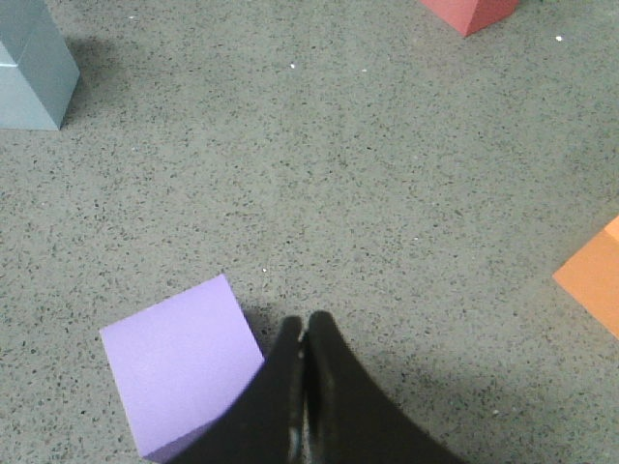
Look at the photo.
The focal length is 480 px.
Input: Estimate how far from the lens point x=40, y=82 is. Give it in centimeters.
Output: 32.4
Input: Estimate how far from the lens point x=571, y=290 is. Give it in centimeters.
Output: 29.5
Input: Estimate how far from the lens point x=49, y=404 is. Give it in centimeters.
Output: 25.7
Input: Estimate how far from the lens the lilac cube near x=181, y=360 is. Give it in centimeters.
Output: 21.1
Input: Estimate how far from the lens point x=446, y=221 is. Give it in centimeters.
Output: 32.1
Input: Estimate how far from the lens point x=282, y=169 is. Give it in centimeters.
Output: 33.9
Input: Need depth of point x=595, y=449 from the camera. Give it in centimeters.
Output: 25.3
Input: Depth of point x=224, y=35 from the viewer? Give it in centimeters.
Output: 40.8
